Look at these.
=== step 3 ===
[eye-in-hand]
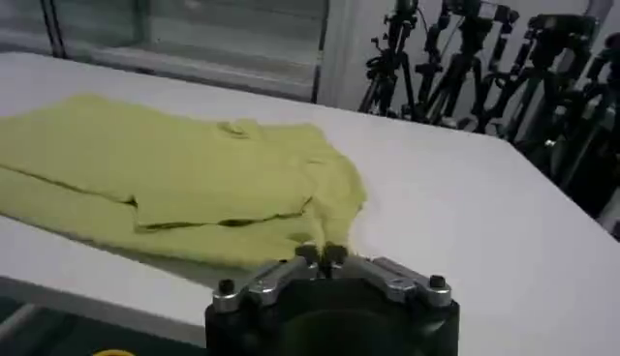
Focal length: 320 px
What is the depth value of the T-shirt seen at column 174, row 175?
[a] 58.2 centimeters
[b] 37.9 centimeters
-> b
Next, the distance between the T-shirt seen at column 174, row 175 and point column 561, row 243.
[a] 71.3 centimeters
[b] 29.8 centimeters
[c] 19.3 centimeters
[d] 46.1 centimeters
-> d
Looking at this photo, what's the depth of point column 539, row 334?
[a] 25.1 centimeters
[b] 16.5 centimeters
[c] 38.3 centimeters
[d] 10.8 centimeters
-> a
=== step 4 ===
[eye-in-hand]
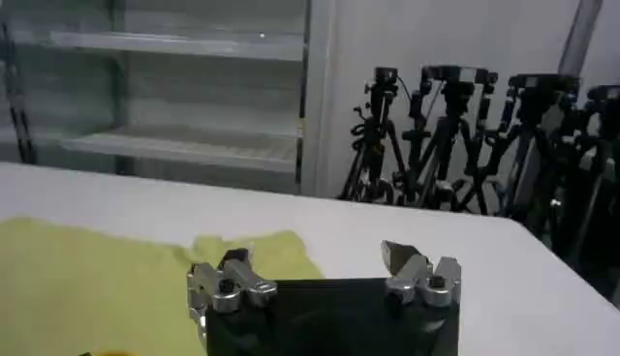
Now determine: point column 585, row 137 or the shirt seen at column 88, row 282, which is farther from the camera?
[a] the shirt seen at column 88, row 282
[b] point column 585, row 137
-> b
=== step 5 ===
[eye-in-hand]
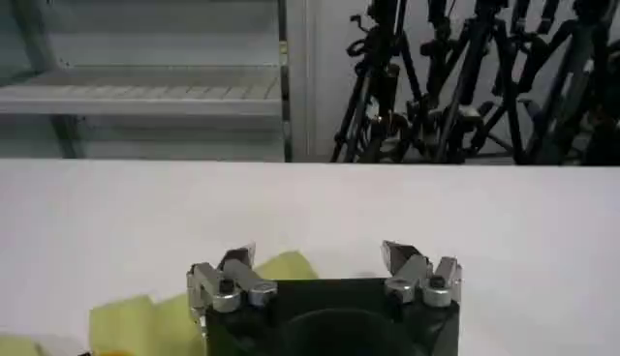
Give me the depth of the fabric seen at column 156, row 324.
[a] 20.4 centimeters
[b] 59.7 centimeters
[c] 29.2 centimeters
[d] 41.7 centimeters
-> a
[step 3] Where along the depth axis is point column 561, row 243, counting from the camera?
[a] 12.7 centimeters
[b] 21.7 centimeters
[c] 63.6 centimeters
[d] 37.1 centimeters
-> d
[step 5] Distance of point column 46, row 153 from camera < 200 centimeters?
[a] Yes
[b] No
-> a
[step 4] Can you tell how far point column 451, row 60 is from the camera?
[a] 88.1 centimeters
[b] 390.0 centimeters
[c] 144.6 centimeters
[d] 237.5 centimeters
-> c
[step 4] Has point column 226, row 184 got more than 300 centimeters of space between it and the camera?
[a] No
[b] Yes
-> a
